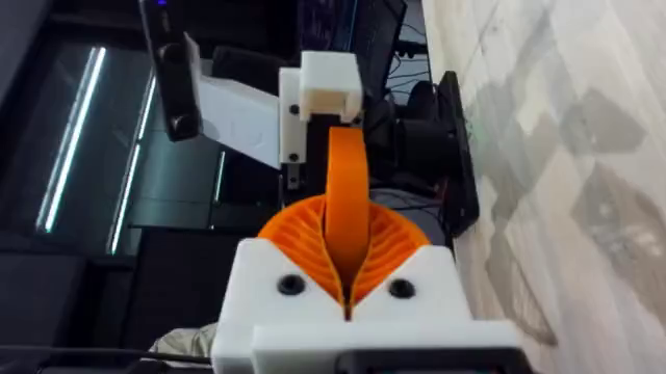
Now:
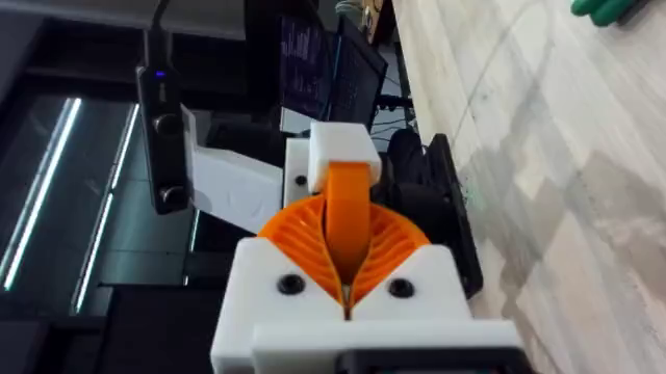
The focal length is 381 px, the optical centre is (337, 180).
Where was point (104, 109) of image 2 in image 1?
[127, 58]
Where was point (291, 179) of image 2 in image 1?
[286, 108]
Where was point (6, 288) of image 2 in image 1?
[47, 230]
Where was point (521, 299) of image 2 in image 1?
[508, 230]
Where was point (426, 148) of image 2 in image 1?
[436, 86]
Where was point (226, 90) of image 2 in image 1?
[246, 39]
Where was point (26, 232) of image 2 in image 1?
[61, 180]
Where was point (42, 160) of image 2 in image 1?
[71, 110]
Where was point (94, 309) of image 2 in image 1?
[126, 248]
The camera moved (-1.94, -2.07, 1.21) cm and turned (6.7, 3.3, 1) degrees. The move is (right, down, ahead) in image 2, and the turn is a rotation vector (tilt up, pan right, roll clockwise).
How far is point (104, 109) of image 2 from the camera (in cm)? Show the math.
In image 1: (127, 58)
Lens distortion: small
Without the rotation = (127, 58) rotated by (-6.7, -3.3, -1) degrees = (103, 106)
Parallax in y = 106 - 109 = -3 px, too small to triangulate
Depth ~ 327.7 cm
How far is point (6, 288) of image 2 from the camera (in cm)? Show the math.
In image 1: (47, 230)
Lens distortion: small
Without the rotation = (47, 230) rotated by (-6.7, -3.3, -1) degrees = (4, 286)
Parallax in x = 4 - 6 = -2 px, too small to triangulate
Depth ~ 250.5 cm
